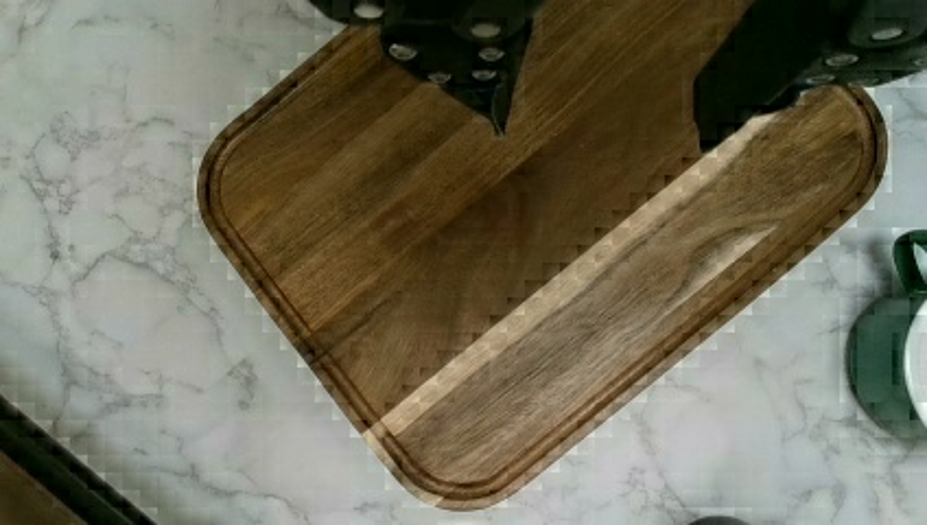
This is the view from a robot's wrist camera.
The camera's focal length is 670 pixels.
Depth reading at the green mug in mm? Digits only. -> 399
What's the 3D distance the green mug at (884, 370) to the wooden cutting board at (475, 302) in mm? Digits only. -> 247
